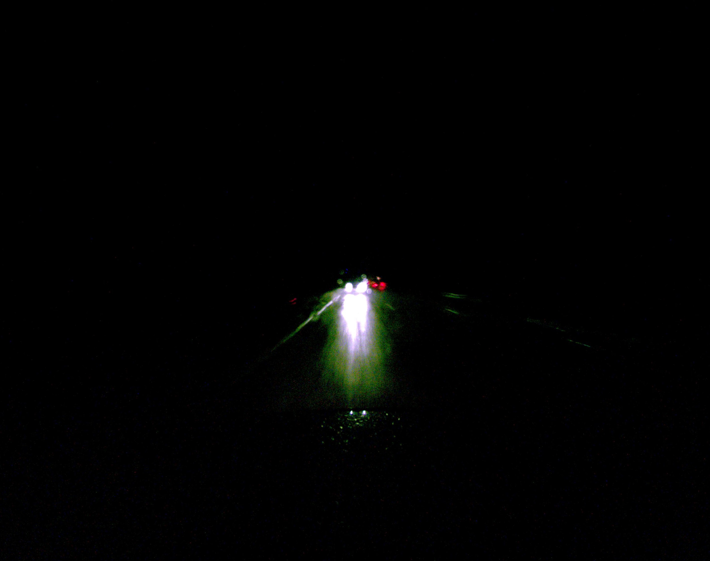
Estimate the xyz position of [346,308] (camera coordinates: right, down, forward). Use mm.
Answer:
(-616, 1536, 15249)

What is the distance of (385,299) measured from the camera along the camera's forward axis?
21.3 m

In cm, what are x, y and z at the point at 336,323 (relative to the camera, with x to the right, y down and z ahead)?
(-81, 162, 1004)

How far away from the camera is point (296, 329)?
831 cm

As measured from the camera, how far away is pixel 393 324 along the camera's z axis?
9355 mm

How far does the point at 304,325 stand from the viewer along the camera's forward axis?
9207 mm

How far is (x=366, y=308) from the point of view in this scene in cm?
1495

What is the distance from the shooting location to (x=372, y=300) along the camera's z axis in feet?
67.8

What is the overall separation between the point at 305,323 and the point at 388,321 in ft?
10.7

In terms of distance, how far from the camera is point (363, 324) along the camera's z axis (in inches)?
381

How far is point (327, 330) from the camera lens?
28.2ft

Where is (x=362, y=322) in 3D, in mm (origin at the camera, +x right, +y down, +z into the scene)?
(246, 1530, 9826)

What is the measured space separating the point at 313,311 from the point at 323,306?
3288 millimetres

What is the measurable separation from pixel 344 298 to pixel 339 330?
15.0 meters

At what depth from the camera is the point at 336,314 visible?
40.9ft
